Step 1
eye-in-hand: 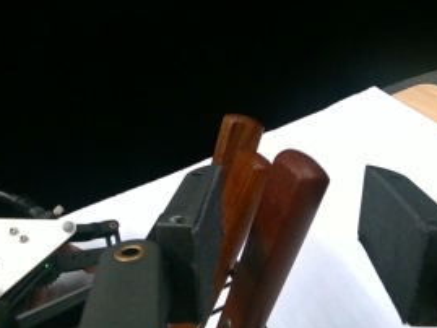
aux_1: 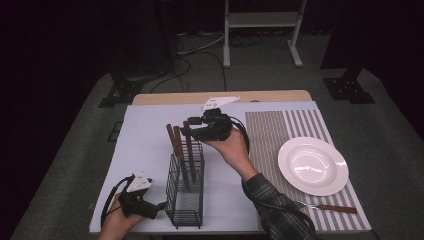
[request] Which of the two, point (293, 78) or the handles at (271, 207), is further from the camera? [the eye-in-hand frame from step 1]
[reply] Point (293, 78)
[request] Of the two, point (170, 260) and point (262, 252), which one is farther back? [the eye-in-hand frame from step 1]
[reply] Point (262, 252)
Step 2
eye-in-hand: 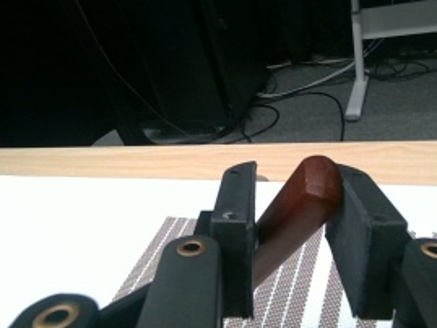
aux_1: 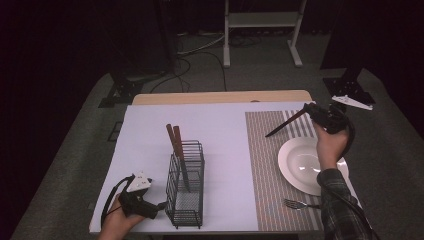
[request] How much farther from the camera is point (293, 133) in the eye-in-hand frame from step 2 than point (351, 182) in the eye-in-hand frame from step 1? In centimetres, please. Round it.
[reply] 135cm
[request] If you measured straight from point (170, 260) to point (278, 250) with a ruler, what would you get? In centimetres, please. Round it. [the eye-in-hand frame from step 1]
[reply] 3cm
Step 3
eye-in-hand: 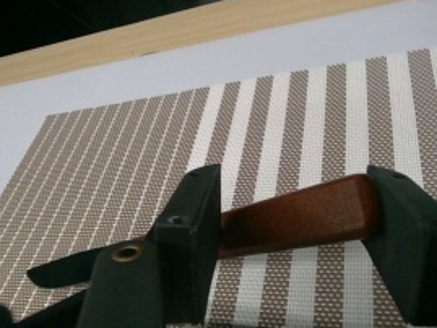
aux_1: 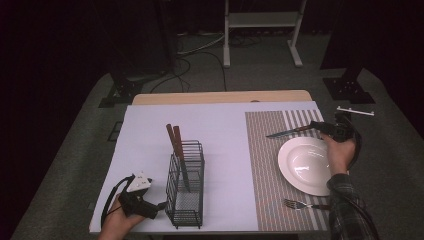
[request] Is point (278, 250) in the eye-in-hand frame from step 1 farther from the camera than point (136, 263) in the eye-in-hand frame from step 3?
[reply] Yes
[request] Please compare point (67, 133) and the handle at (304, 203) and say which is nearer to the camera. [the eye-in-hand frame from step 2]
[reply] The handle at (304, 203)
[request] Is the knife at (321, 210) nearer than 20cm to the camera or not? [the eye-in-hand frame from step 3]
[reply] Yes
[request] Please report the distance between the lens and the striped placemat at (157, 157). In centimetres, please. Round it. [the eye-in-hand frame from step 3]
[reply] 22cm
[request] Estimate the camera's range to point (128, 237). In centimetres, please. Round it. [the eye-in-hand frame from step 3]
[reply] 20cm
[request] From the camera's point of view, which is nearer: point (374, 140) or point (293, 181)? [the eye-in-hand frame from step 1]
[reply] Point (293, 181)
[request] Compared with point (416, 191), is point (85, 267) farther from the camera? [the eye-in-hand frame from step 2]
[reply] Yes
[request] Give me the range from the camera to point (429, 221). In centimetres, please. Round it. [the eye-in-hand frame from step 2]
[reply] 25cm
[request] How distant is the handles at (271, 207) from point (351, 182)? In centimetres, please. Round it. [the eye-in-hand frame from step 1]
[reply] 28cm
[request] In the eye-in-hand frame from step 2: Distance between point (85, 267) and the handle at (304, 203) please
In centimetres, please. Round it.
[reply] 29cm
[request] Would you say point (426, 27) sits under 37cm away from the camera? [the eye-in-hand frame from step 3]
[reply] Yes
